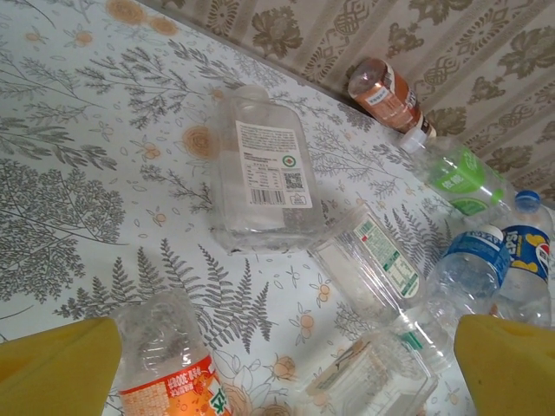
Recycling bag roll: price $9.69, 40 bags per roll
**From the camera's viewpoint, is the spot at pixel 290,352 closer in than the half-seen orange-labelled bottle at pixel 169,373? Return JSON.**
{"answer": false}

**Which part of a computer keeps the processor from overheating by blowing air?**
The cooling fan

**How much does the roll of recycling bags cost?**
The roll of recycling bags costs $9.69.

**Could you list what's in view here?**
Plastic bottles, clear containers, patterned tablecloth, wallpaper, yellow gripper fingers

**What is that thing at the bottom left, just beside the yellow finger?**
It's a clear plastic bottle with an orange label.

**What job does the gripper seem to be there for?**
Picking up or sorting empty plastics

